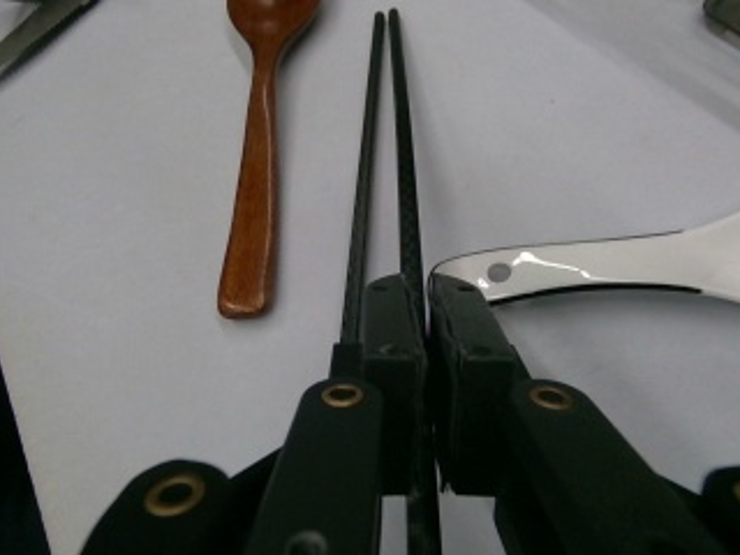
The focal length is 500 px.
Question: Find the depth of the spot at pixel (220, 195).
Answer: 17.3 centimeters

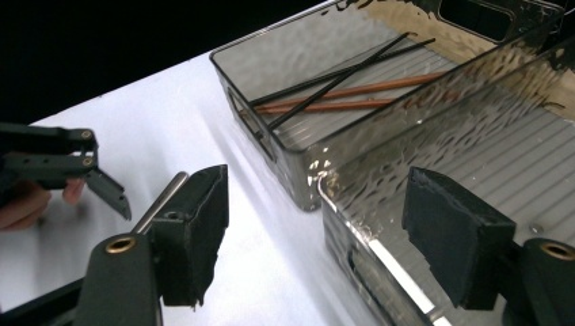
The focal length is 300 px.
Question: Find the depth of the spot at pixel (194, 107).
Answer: 34.8 centimeters

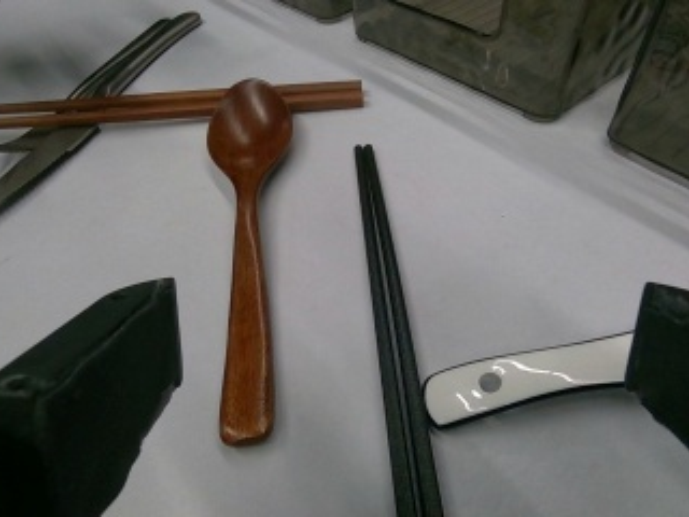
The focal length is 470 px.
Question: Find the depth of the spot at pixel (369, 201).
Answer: 19.9 centimeters

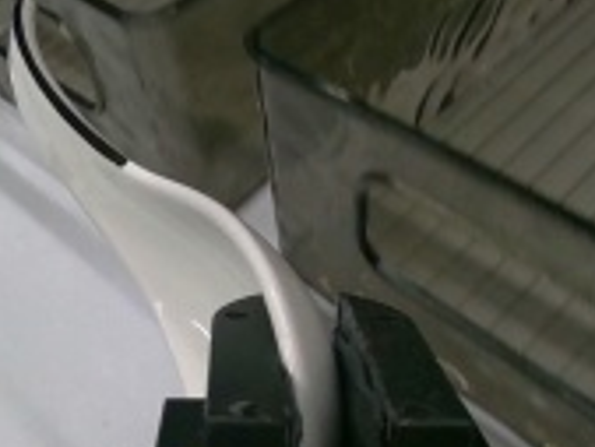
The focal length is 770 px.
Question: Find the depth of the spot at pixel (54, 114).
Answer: 13.8 centimeters

